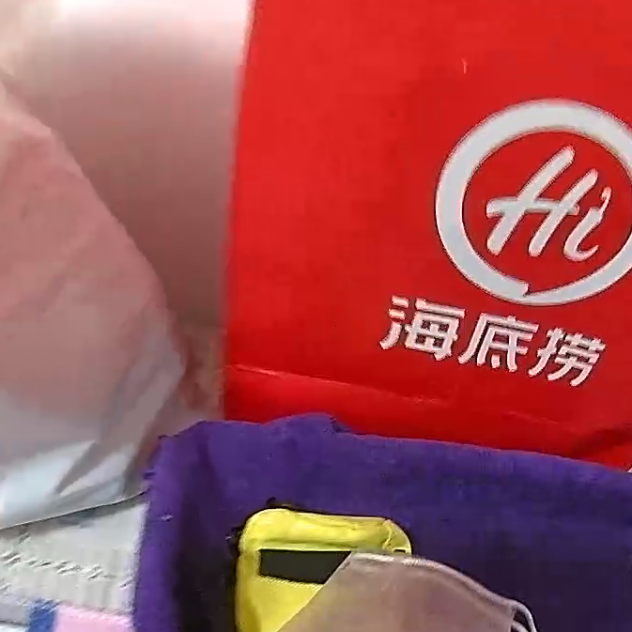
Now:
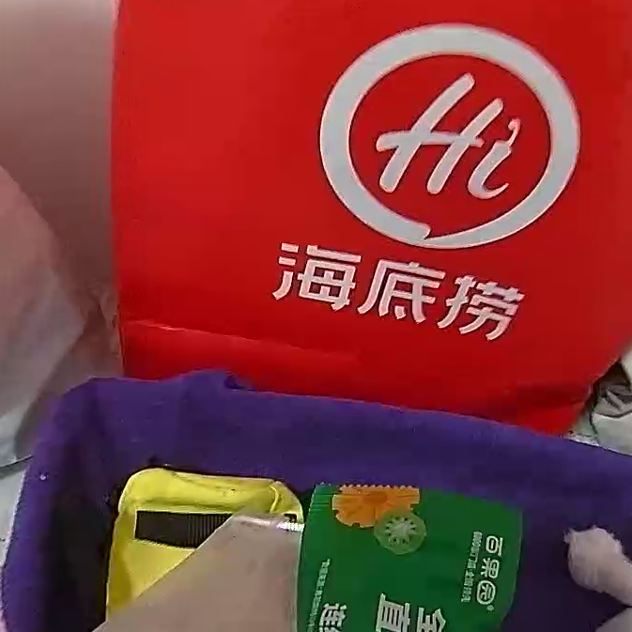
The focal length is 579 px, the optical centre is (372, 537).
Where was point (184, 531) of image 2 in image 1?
[306, 568]
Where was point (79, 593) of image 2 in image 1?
[213, 629]
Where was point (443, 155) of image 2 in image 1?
[544, 220]
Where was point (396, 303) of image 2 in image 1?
[493, 354]
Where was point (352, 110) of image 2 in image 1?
[466, 178]
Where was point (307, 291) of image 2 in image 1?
[413, 342]
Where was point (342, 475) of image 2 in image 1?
[442, 512]
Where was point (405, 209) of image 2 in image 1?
[507, 269]
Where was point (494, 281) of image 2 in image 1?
[580, 333]
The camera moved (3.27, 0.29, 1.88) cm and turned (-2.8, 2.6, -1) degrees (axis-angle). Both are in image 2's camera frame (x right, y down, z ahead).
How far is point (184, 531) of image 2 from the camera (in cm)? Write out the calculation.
Match in image 1: (306, 568)
Lens distortion: too large to triangulate
Estimated depth ≈ 20.5 cm
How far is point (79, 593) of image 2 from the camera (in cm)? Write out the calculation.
Match in image 1: (213, 629)
Lens distortion: too large to triangulate
Estimated depth ≈ 17.9 cm
